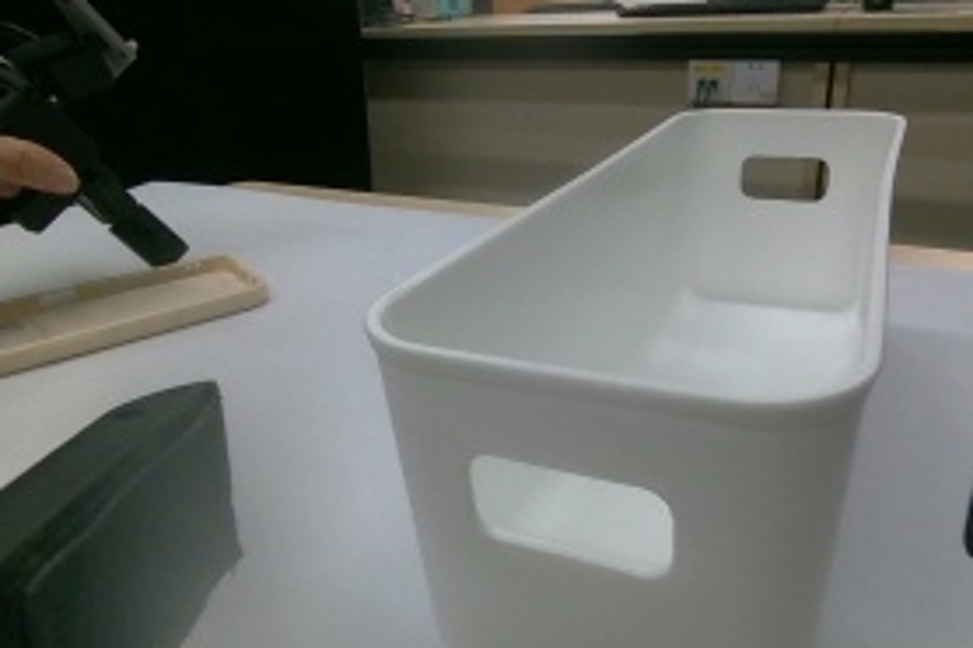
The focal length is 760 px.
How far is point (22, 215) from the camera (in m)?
0.400
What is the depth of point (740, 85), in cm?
144.2
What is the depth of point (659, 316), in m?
0.357
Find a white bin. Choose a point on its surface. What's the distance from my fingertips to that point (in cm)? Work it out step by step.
Where the fingertips would meet: pixel (587, 400), depth ≈ 11.2 cm
White bin: pixel (628, 355), depth ≈ 32.0 cm
Forward = object depth - fingertip depth = 32.0 - 11.2 = 20.8 cm
Right of the fingertips ≈ 3.4 cm
Down from the fingertips ≈ -0.7 cm
Distance = sqrt(forward^2 + right^2 + down^2) = sqrt(20.8^2 + 3.4^2 + (-0.7)^2) = 21.1 cm
